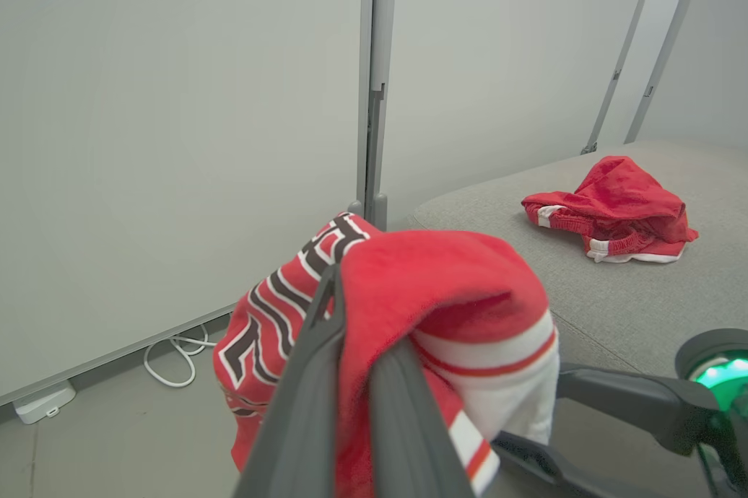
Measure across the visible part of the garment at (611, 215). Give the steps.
True size ≈ 12.2 cm
Edges: (585, 248), (647, 173)
Size in the image = √((647 − 585)² + (248 − 173)²) = 97 px
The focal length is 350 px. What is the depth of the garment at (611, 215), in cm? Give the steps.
Depth = focal length × true size / size in the image = 350 × 12.2 / 97 = 44.0 cm
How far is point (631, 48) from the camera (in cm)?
120.0
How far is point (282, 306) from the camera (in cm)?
12.5
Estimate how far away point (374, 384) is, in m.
0.069
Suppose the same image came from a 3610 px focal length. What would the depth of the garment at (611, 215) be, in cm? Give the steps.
Depth = focal length × true size / size in the image = 3610 × 12.2 / 97 = 454.0 cm
